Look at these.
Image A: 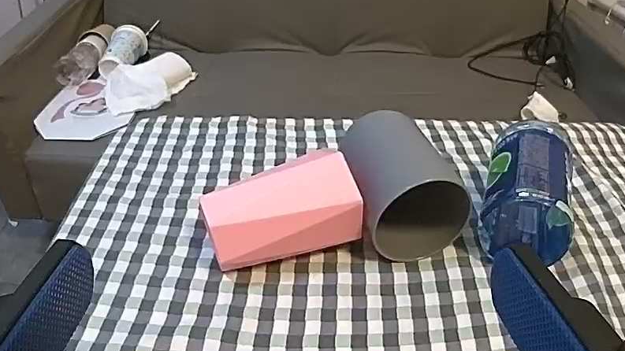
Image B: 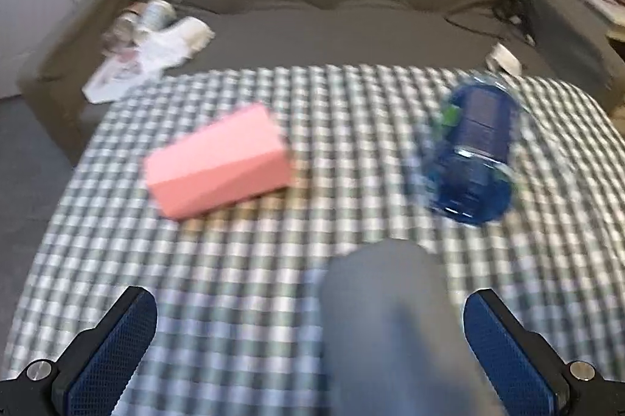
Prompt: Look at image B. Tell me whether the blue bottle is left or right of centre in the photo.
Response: Right

